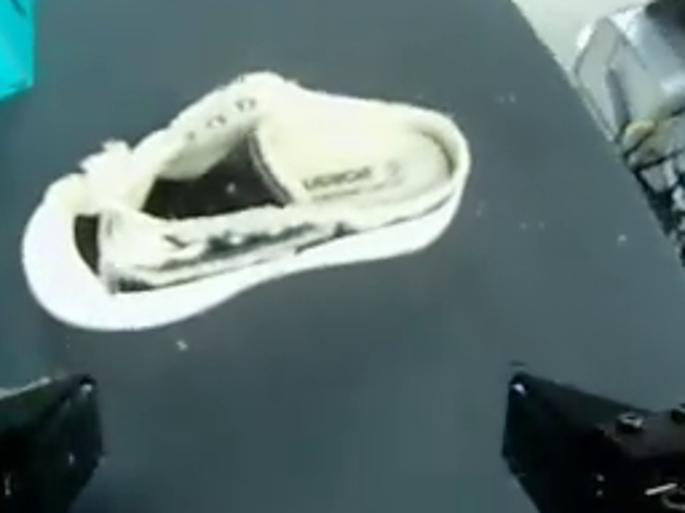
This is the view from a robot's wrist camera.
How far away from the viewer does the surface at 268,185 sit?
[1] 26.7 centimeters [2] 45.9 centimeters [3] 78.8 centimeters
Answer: 1
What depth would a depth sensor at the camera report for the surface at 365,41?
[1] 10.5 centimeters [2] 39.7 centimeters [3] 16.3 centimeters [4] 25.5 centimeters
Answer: 2
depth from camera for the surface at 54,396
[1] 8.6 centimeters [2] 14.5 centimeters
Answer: 1
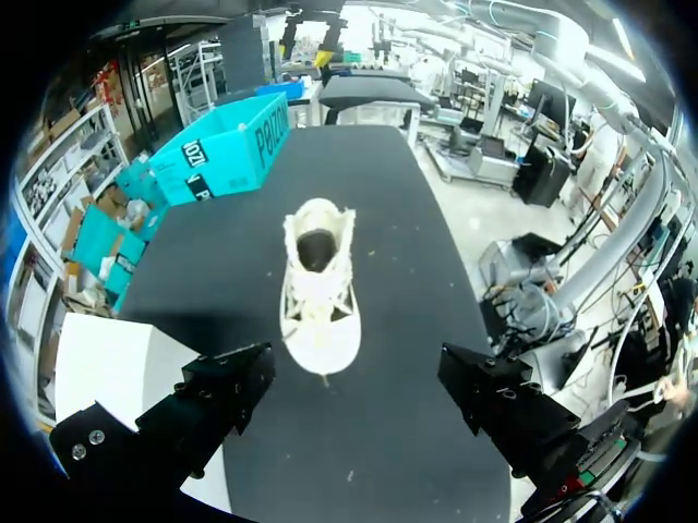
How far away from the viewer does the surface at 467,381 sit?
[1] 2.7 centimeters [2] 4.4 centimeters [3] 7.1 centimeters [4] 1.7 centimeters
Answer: 3
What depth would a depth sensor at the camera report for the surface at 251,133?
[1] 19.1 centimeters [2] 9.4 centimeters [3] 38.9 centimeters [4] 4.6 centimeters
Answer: 3
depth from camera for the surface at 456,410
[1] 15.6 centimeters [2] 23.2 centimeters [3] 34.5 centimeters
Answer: 2
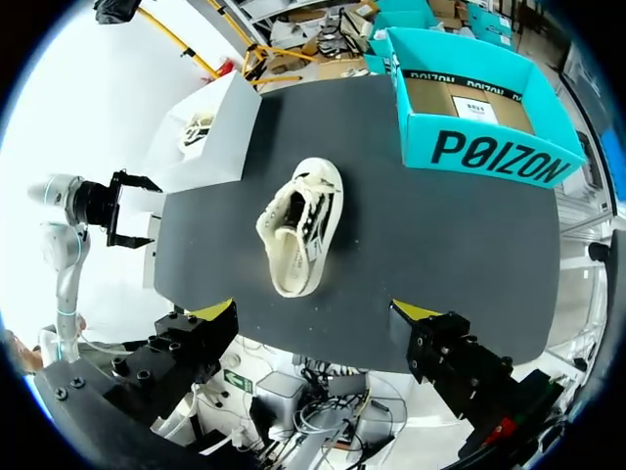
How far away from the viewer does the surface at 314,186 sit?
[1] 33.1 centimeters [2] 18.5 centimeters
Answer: 1
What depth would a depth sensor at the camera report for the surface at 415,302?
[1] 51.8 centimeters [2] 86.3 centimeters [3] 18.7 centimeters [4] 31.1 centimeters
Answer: 4
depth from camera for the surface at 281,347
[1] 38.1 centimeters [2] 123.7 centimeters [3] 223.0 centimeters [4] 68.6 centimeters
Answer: 1
